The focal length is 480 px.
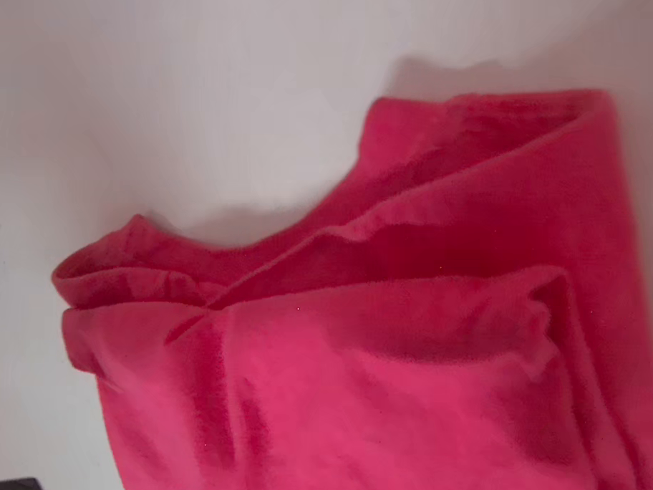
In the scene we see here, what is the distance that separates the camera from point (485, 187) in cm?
12.1

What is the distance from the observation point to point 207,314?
7.34 inches

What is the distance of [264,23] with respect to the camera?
176 millimetres

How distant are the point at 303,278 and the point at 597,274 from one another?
91 mm

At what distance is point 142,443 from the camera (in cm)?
23.5

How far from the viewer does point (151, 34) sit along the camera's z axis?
0.22 meters

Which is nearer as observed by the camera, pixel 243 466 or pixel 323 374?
pixel 323 374

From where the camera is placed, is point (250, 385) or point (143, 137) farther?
point (143, 137)

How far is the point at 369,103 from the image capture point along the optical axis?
0.497 feet

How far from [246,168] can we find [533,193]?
0.11 m

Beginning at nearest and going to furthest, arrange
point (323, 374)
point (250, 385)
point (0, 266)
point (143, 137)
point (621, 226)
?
point (621, 226) < point (323, 374) < point (250, 385) < point (143, 137) < point (0, 266)

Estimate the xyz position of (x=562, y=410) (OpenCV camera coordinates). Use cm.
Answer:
(5.7, 3.7, 11.2)

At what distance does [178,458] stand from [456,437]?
133mm

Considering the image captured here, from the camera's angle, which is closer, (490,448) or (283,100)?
(490,448)

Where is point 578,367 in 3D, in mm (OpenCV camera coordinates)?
(61, 28, 113)

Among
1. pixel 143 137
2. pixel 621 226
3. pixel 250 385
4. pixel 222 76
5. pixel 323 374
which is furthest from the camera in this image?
pixel 143 137

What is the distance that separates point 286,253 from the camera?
17.3cm

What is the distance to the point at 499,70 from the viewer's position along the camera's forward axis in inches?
4.97

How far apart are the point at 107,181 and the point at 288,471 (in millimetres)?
172

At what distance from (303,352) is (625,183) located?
0.310ft

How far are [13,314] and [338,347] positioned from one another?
1.085 ft

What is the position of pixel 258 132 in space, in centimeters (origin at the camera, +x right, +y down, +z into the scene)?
(-2.5, -3.9, 18.4)

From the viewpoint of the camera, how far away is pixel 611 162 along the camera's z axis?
0.11 meters
